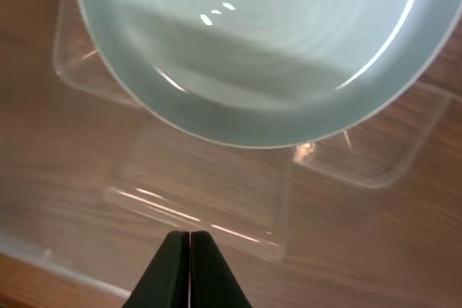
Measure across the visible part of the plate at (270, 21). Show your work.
True span ≈ 18.3 cm
Edges: (89, 31), (451, 31)
Span in the image = 451 - 89 = 362 px
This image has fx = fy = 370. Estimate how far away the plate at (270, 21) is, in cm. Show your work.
Distance = focal length * true span / span in the image = 370 * 18.3 / 362 = 18.7 cm
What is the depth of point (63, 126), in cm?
28.2
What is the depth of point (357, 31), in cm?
19.4
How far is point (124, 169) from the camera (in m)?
0.285
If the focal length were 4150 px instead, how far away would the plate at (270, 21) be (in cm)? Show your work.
Distance = focal length * true span / span in the image = 4150 * 18.3 / 362 = 209.8 cm
